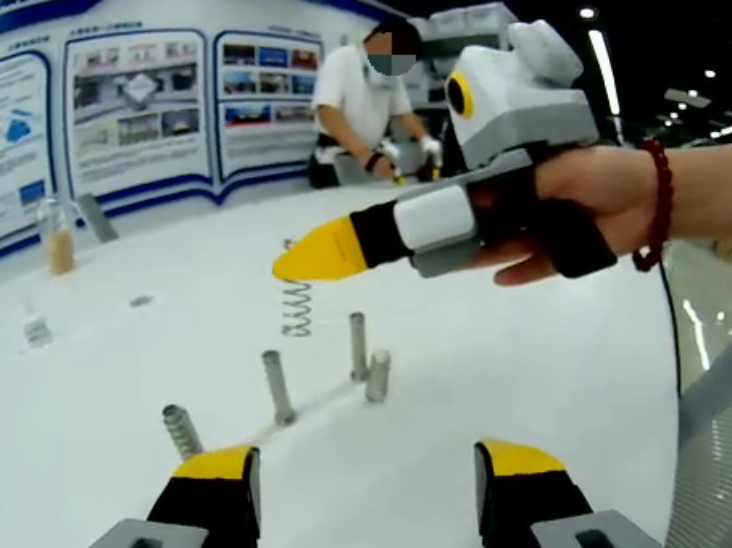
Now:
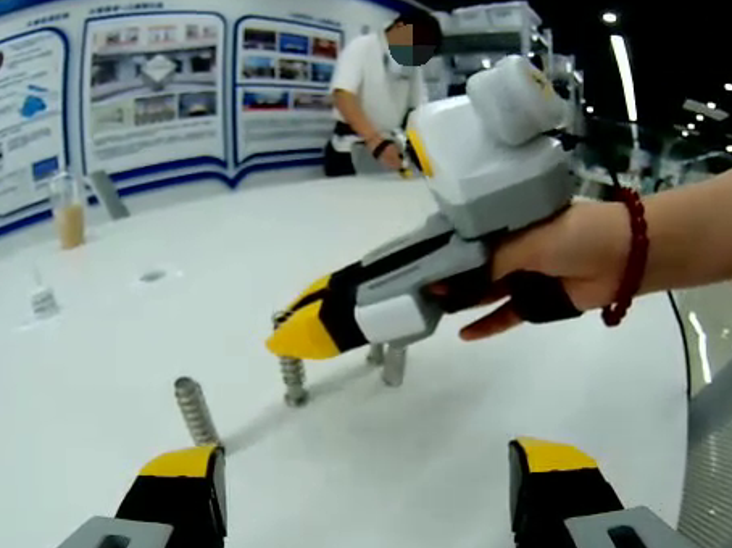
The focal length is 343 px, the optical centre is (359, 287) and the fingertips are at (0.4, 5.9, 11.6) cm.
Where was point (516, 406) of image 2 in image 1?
[504, 412]
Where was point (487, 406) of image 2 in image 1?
[473, 415]
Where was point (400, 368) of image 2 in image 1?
[383, 383]
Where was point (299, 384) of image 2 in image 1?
[287, 404]
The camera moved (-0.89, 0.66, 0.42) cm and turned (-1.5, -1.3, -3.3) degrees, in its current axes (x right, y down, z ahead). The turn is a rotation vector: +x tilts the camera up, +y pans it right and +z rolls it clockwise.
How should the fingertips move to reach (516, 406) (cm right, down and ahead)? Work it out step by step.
Same point in image 1: (504, 412)
Lens distortion: too large to triangulate
Estimated depth ~ 21.7 cm
Right of the camera ~ 11.3 cm
Down from the camera ~ 8.6 cm
From the fingertips = (right, down, depth) - fingertips = (11.3, 8.6, 21.7) - (0.4, 5.9, 11.6) = (10.9, 2.7, 10.1) cm
If I closed now, would that point be between the fingertips? no
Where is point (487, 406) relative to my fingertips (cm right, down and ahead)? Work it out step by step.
Same point in image 1: (473, 415)
Lens distortion: too large to triangulate
Estimated depth ~ 22.0 cm
Right of the camera ~ 9.0 cm
Down from the camera ~ 8.5 cm
From the fingertips = (right, down, depth) - fingertips = (9.0, 8.5, 22.0) - (0.4, 5.9, 11.6) = (8.6, 2.6, 10.4) cm
If I closed now, would that point be between the fingertips? no
